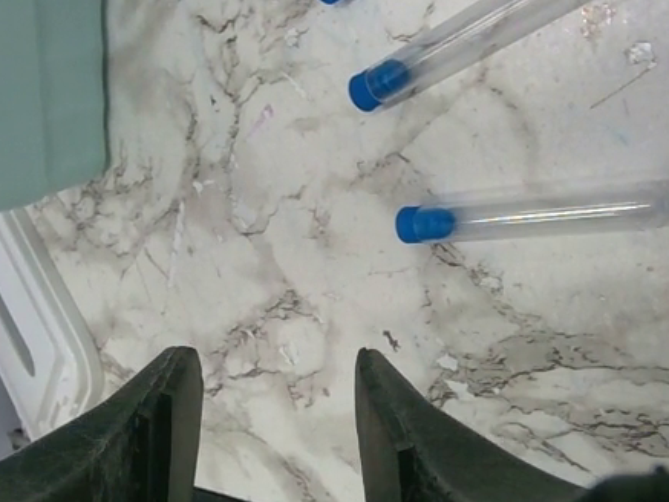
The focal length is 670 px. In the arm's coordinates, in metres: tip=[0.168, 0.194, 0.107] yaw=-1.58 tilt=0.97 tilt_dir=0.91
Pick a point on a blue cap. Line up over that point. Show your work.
Blue cap: pixel (423, 225)
Going straight down, the gripper lands at: (515, 270)
Offset right in the image ≈ -0.028 m
Offset up in the image ≈ 0.012 m
Image right, in the arm's axes = (cos(yaw), sin(yaw)) = (cos(-1.58), sin(-1.58)) = (-0.009, -1.000)
Image up, in the arm's axes = (-sin(yaw), cos(yaw)) = (1.000, -0.009)
Move = offset right * image right + offset up * image up = -0.028 * (-0.009, -1.000) + 0.012 * (1.000, -0.009) = (0.012, 0.028) m
New position = tip + move = (0.168, 0.194) + (0.012, 0.028) = (0.180, 0.222) m
Distance to move = sqrt(0.012^2 + 0.028^2) = 0.030 m
Lined up before the move (within 0.02 m)? 0.030 >= 0.02, so no
